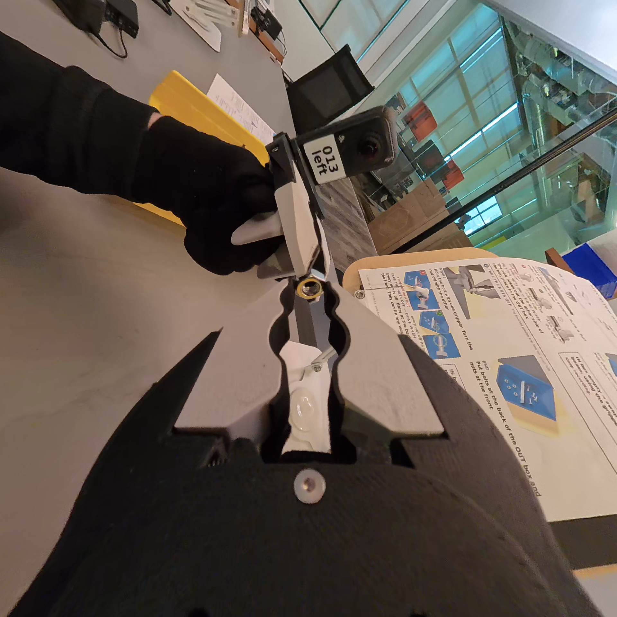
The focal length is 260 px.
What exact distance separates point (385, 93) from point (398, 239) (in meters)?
2.952

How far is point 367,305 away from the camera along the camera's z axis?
0.313 m

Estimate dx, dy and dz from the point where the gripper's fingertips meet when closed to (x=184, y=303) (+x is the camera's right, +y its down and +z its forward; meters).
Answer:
(-0.165, 0.007, 0.189)

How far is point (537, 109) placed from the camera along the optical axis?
4188 mm

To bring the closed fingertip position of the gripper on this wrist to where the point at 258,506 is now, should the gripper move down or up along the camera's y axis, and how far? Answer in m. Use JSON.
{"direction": "down", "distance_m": 0.050}

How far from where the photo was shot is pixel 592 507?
0.219m

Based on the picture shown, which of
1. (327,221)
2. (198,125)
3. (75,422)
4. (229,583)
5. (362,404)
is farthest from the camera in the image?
(327,221)

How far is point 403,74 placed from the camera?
4153 mm

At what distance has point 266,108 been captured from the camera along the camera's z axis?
958 millimetres

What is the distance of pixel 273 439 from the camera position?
334 mm

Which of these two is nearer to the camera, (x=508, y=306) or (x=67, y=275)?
(x=67, y=275)

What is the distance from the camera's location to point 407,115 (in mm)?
4548

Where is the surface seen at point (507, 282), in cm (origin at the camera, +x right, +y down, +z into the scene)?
(26.3, -3.4, 34.3)

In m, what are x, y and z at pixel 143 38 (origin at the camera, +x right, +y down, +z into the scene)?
(-0.372, -0.610, 0.585)

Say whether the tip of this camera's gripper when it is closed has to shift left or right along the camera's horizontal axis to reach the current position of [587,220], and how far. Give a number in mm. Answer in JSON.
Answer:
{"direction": "right", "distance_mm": 3862}

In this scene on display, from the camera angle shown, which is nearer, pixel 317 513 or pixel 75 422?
pixel 317 513

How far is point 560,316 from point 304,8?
5.292 metres

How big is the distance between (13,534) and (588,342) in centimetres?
56.4

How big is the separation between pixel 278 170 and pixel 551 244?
207.21 inches

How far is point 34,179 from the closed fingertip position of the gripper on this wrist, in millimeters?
348

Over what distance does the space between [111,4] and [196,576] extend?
87.6 cm

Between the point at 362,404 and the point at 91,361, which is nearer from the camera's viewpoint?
the point at 362,404

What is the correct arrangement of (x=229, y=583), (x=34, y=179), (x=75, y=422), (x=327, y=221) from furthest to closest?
(x=327, y=221) > (x=34, y=179) > (x=75, y=422) > (x=229, y=583)

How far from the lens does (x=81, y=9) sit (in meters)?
0.432

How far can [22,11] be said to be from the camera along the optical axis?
373 mm

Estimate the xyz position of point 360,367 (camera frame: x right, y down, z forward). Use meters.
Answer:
(0.016, 0.018, 0.081)

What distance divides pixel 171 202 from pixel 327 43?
17.742 ft
